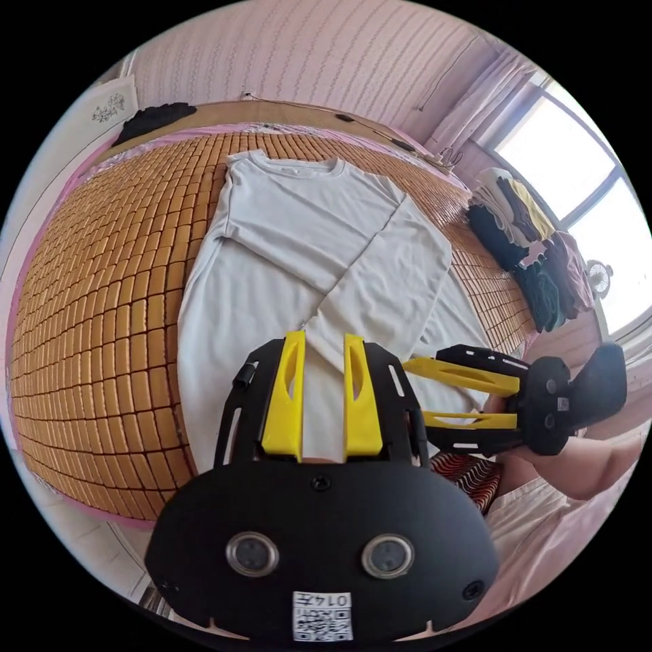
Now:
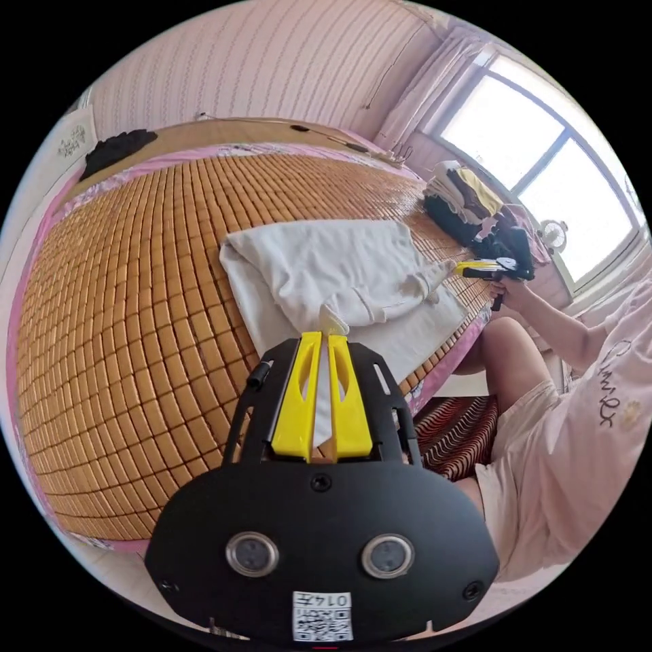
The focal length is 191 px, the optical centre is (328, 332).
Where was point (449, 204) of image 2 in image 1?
[496, 217]
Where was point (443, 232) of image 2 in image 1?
[485, 249]
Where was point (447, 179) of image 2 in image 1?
[497, 188]
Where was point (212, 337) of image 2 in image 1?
[147, 332]
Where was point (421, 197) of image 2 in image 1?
[465, 207]
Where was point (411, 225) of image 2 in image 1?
[449, 233]
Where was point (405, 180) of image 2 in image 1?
[451, 187]
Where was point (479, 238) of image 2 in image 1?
[523, 265]
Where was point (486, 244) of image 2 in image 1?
[531, 273]
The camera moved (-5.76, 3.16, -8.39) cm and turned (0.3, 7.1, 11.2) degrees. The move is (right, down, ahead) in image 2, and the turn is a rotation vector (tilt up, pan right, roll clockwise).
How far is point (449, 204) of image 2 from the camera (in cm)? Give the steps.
Match in image 1: (496, 217)
Lens distortion: too large to triangulate
Estimated depth ~ 55.0 cm
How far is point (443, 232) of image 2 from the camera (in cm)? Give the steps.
Match in image 1: (485, 249)
Lens distortion: too large to triangulate
Estimated depth ~ 61.0 cm
